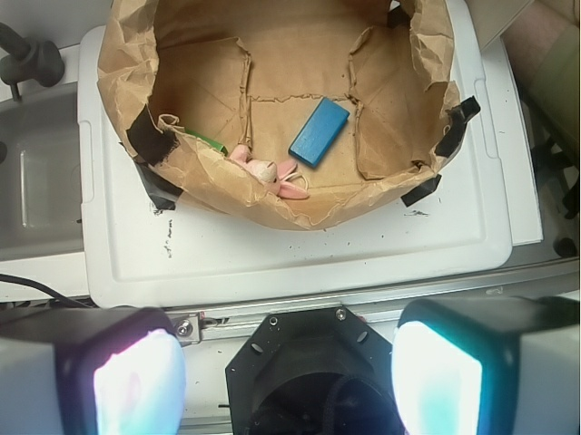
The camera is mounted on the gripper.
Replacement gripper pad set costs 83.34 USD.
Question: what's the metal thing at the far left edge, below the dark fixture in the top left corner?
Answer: It looks like a grey sink basin.

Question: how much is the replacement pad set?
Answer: 83.34 USD

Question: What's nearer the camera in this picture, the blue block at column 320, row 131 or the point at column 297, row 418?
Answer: the point at column 297, row 418

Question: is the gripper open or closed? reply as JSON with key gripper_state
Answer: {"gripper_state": "open"}

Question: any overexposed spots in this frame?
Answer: Yes, there are bright, washed-out glows on the gripper fingers at the lower left and lower right.

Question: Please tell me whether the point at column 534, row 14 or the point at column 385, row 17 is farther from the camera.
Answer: the point at column 534, row 14

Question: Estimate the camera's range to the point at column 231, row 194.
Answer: 16.2 centimetres

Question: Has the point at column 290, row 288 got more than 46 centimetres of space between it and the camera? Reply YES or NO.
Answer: NO

